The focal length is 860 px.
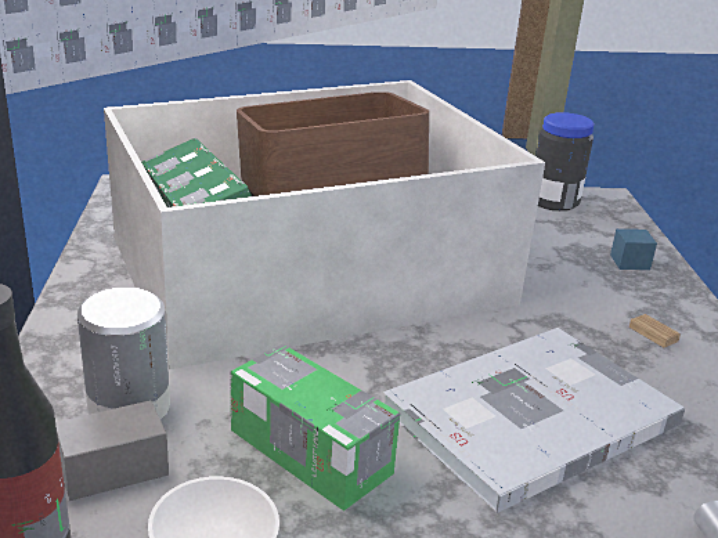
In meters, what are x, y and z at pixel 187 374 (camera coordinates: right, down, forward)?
(-0.166, 0.102, 0.828)

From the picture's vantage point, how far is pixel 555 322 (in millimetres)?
958

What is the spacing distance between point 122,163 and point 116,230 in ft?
0.469

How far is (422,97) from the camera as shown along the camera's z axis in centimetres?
110.5

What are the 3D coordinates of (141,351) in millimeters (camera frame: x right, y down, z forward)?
(-181, 69, 708)

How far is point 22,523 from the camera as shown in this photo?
0.547m

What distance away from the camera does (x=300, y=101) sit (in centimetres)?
105.4

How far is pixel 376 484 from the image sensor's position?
27.94 inches

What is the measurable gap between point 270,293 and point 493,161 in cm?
30.9

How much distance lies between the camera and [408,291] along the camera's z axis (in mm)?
911

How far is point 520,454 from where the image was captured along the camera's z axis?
73.3cm

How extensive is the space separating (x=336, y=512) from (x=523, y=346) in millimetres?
290

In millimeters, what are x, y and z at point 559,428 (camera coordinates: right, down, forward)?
(173, 138, 768)

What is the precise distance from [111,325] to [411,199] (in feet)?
1.059

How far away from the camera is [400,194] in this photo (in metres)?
0.849

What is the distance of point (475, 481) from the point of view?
0.715m

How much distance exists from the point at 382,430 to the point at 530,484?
12.9 cm
